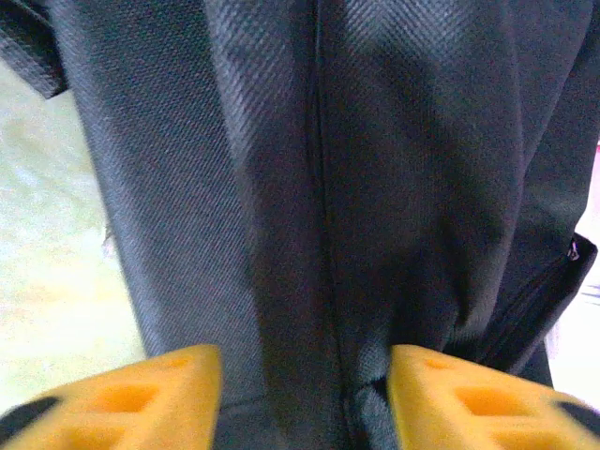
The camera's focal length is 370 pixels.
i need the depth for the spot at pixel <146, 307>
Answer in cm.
9.8
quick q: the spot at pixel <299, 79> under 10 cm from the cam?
Yep.
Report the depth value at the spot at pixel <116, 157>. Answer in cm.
8.8
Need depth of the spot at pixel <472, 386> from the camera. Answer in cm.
7.0
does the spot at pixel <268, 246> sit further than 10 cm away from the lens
Nope.
